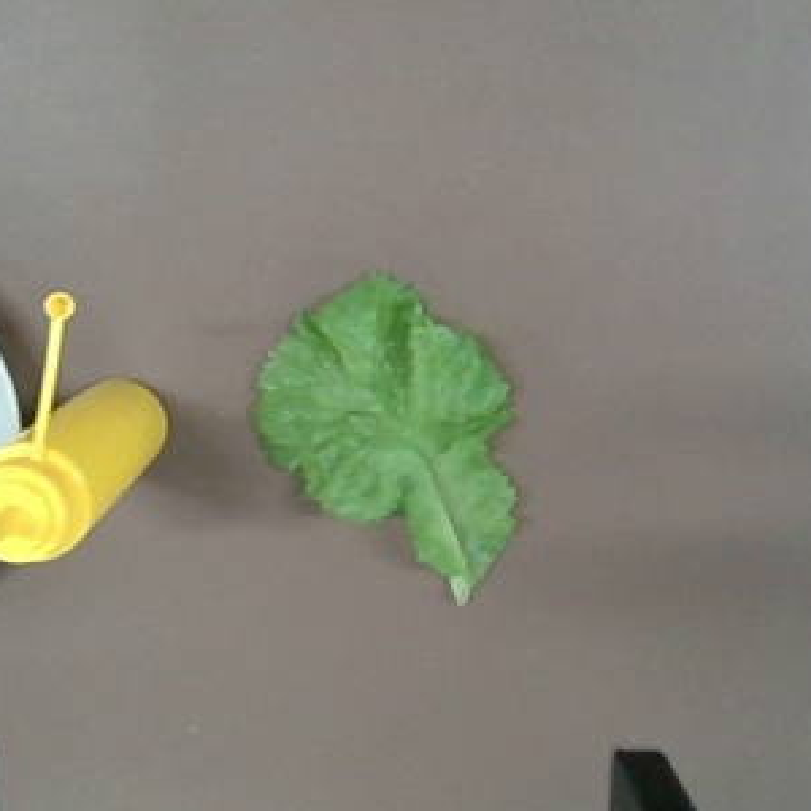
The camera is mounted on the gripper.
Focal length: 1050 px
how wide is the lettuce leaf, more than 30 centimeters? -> Nope
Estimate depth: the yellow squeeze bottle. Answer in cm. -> 38.4 centimeters
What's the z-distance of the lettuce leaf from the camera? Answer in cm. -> 51.7 centimeters
